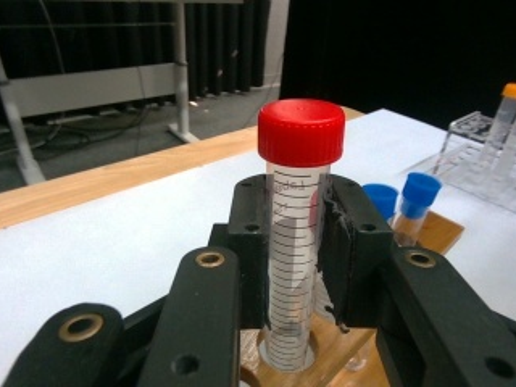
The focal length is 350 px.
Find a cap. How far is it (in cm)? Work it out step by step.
Pixel: (300, 123)
Endpoints: (258, 133), (342, 133)
Apparent size = 342 - 258 = 84 px
Actual size ≈ 1.8 cm
Depth = focal length × actual size / apparent size = 350 × 1.8 / 84 = 7.5 cm
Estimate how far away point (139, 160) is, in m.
0.457
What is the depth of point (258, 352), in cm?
12.0
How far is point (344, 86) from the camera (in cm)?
142.5
